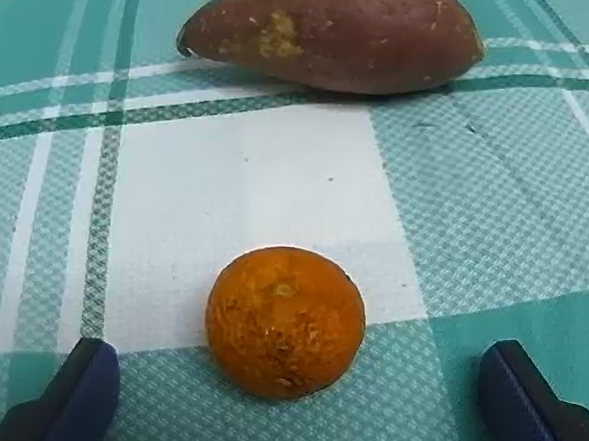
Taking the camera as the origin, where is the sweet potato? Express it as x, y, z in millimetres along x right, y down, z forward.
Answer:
[15, -49, 153]
